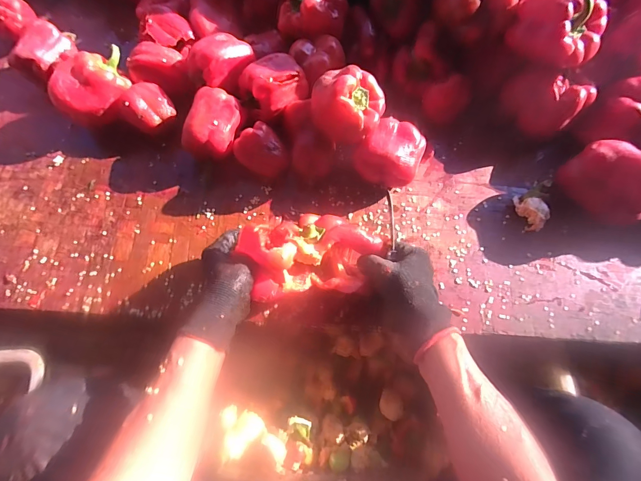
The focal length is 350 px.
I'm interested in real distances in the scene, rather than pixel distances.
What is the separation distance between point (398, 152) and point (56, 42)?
554mm

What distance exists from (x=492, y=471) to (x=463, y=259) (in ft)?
0.836

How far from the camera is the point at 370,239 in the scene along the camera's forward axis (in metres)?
0.418

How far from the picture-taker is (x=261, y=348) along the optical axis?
61.0 centimetres

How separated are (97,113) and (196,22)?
205 mm

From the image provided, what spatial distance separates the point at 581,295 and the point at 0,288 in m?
0.750

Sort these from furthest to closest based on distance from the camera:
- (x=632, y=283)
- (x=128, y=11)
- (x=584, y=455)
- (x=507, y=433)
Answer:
(x=128, y=11), (x=632, y=283), (x=584, y=455), (x=507, y=433)

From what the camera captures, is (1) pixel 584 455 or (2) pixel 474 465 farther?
(1) pixel 584 455

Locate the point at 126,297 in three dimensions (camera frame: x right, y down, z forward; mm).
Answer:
(-249, 73, 448)

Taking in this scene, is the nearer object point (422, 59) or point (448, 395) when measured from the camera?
point (448, 395)

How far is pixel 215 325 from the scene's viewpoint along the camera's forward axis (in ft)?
1.150

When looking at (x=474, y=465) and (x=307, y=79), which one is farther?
(x=307, y=79)

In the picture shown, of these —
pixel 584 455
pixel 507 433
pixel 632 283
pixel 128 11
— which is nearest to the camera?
pixel 507 433

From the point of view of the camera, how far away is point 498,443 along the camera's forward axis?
273mm

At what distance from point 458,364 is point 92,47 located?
78.3 cm

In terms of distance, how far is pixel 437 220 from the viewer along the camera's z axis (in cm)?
48.3

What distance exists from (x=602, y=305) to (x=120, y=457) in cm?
54.6

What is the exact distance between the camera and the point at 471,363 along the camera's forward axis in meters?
0.321

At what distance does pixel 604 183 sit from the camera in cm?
43.9

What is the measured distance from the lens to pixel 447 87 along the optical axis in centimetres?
50.3

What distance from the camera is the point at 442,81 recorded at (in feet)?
1.678

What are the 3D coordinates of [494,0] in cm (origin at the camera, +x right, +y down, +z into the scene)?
(22.4, -31.0, 45.0)

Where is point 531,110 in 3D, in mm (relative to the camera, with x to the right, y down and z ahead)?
(300, -185, 495)
